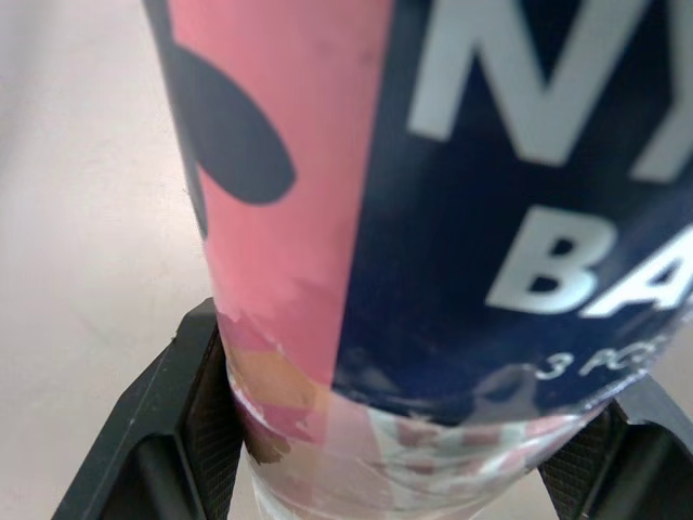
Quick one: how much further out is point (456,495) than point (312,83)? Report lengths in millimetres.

~28 mm

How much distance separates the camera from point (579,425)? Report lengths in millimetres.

~62 mm

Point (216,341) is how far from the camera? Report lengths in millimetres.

~70 mm

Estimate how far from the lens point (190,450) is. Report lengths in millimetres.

~61 mm

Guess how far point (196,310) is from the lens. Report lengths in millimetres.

~76 mm

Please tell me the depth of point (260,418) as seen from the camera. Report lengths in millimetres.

~64 mm

